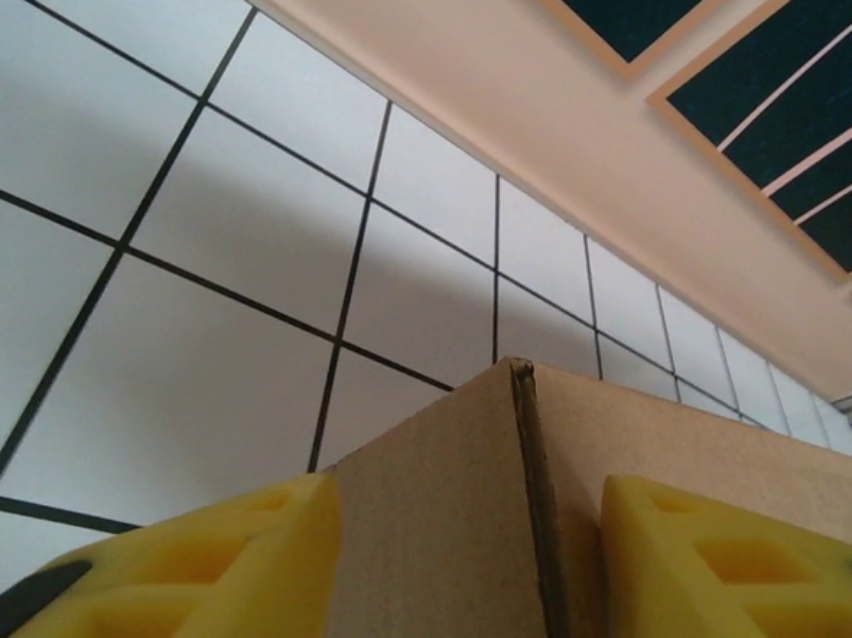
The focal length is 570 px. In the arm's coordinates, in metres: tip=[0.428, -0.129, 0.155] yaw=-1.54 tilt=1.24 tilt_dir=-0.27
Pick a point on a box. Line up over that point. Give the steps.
Box: pixel (472, 501)
Where the gripper would land: (467, 502)
Offset right in the image ≈ 0.005 m
Offset up in the image ≈ 0.002 m
Image right, in the arm's axes = (cos(yaw), sin(yaw)) = (cos(-1.54), sin(-1.54)) = (0.031, -1.000)
Image up, in the arm's axes = (-sin(yaw), cos(yaw)) = (1.000, 0.031)
Move = offset right × image right + offset up × image up = 0.005 × (0.031, -1.000) + 0.002 × (1.000, 0.031) = (0.002, -0.005) m
Goal = tip + move = (0.428, -0.129) + (0.002, -0.005) = (0.430, -0.134) m
Length of the move = √(0.002² + (-0.005)²) = 0.005 m
Lined up before moving (within 0.02 m)? 0.005 < 0.02, so yes
